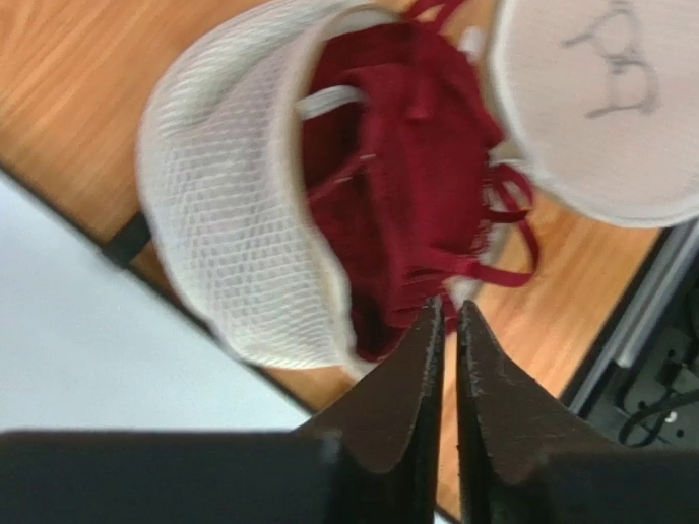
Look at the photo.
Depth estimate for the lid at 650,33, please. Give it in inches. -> 10.1 inches
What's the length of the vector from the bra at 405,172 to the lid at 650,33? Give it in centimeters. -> 12.4 centimeters
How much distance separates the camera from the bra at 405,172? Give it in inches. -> 9.5 inches
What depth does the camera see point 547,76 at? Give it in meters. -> 0.263 meters
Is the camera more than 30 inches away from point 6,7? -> No
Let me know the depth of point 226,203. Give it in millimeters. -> 254 millimeters
